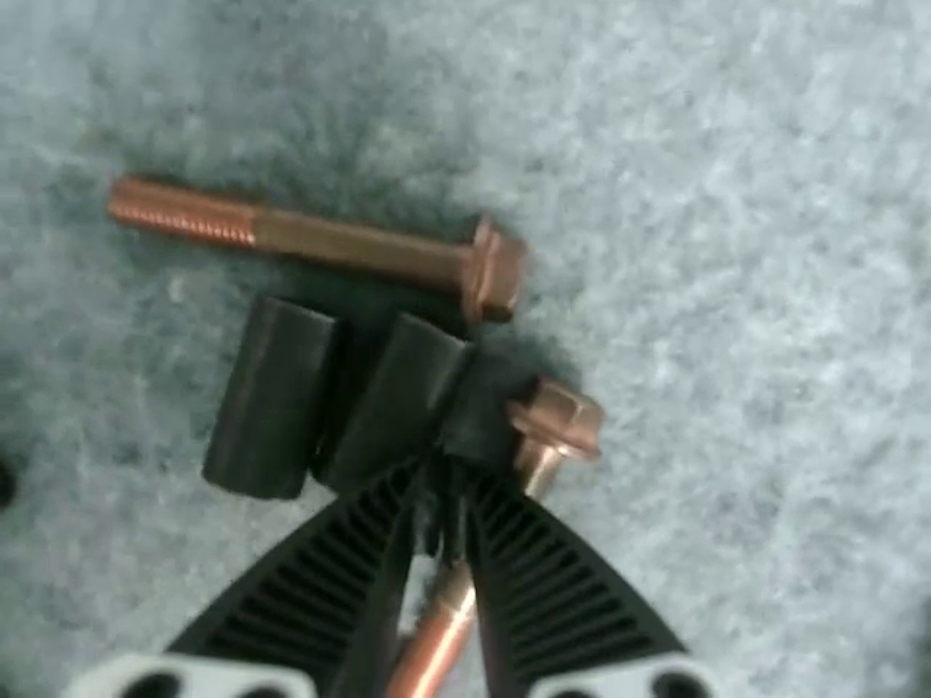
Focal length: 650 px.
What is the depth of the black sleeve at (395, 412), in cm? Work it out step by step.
Physical size ≈ 1.6 cm
Edge pixels: (359, 389), (435, 437)
Size in pixels = √((435 - 359)² + (437 - 389)²) = 90 px
Distance = focal length · physical size / size in pixels = 650 · 1.6 / 90 = 11.6 cm
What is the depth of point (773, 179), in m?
0.12
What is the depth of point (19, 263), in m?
0.12
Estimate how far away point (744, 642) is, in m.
0.13
